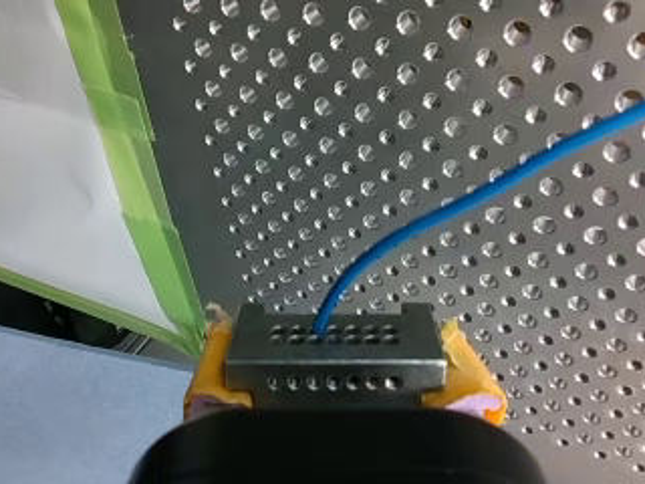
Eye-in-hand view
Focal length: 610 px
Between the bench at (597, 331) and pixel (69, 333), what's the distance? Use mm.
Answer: 929 mm
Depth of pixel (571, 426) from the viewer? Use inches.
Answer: 13.0 in
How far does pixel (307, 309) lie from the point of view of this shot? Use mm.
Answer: 377 mm
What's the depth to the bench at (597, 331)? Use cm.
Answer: 28.1 cm
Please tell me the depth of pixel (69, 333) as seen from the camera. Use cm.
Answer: 101.9 cm
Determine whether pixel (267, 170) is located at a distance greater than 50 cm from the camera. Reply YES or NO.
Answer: NO
